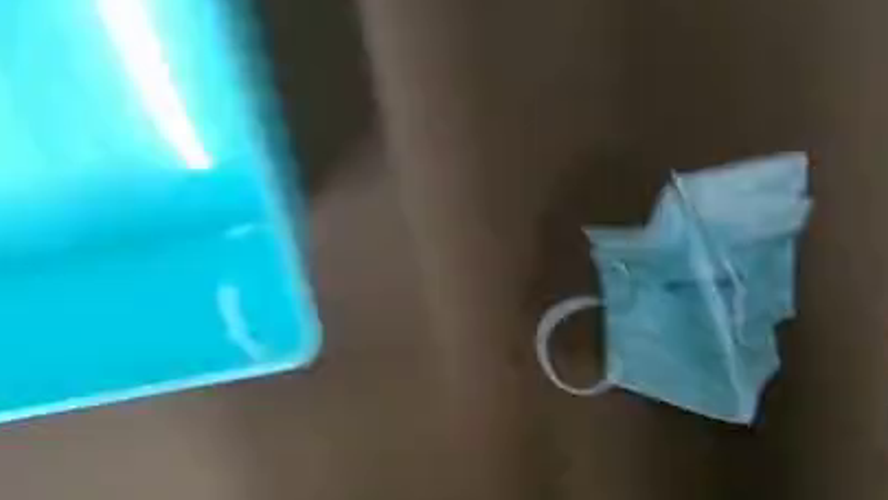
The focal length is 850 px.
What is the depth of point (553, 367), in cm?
44.3
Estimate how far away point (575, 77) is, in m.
0.363
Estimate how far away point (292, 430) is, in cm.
44.6
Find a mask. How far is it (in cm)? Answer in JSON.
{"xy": [696, 297], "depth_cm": 39.9}
